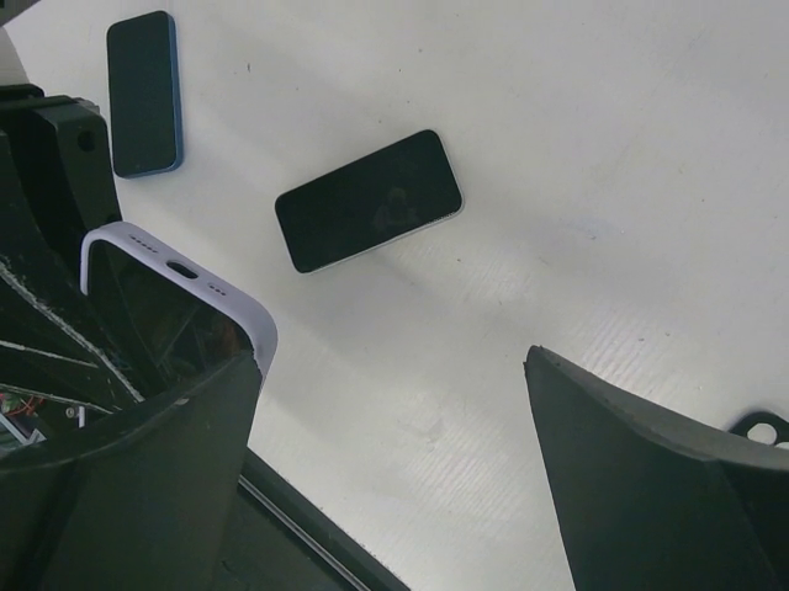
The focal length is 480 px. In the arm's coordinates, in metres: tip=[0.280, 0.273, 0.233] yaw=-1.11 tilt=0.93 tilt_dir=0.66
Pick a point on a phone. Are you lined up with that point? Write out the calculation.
Phone: pixel (401, 190)
Where the gripper would land, going straight down: (473, 330)
Offset right in the picture ~ -0.053 m
Offset up in the picture ~ 0.107 m
Picture right, in the arm's axes = (cos(yaw), sin(yaw)) = (cos(-1.11), sin(-1.11)) = (0.445, -0.896)
Picture up, in the arm's axes = (-sin(yaw), cos(yaw)) = (0.896, 0.445)
Move = offset right * picture right + offset up * picture up = -0.053 * (0.445, -0.896) + 0.107 * (0.896, 0.445) = (0.072, 0.095) m
New position = tip + move = (0.280, 0.273) + (0.072, 0.095) = (0.352, 0.368) m
Distance to move = sqrt(0.072**2 + 0.095**2) = 0.119 m
Lined up (within 0.02 m)? 0.119 >= 0.02, so no
